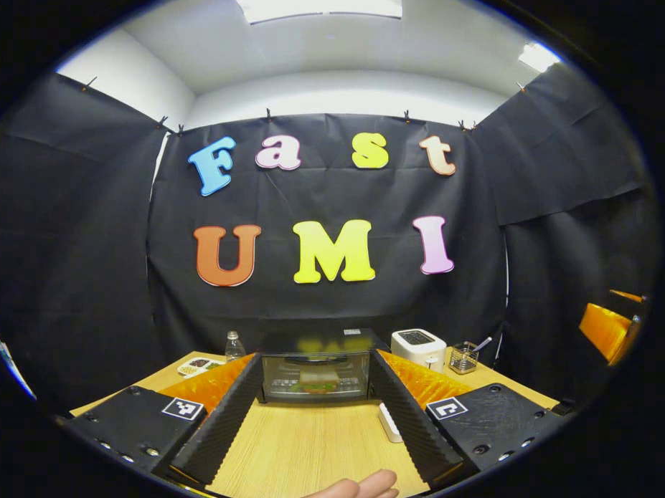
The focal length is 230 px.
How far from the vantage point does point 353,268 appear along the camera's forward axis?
3.039ft

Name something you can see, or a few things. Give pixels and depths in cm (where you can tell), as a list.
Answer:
- water bottle [234,347]
- sandwich [318,382]: 45.1 cm
- wire utensil holder [463,358]
- wooden table [308,456]
- divided snack dish [197,365]: 58.6 cm
- black electric oven [323,345]: 50.5 cm

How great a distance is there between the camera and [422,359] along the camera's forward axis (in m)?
0.48

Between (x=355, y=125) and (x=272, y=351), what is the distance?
4.083ft

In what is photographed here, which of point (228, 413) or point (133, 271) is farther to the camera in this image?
point (133, 271)

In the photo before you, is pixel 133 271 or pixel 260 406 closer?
pixel 260 406

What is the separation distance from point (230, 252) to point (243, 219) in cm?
17.4

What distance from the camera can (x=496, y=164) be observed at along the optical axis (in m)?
0.92

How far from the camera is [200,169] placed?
0.94 meters

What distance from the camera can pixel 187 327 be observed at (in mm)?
810

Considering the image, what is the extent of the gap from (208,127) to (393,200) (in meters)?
1.12

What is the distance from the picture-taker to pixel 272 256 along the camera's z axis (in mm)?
917

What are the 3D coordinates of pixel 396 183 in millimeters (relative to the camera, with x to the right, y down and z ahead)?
(304, -355, 1017)

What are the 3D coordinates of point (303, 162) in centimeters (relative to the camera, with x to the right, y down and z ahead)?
(-13.6, -47.4, 102.2)

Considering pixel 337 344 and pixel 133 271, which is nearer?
pixel 337 344

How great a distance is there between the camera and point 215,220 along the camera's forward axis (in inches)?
36.26

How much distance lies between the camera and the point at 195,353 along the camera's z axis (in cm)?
71.8

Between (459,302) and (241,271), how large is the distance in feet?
3.08
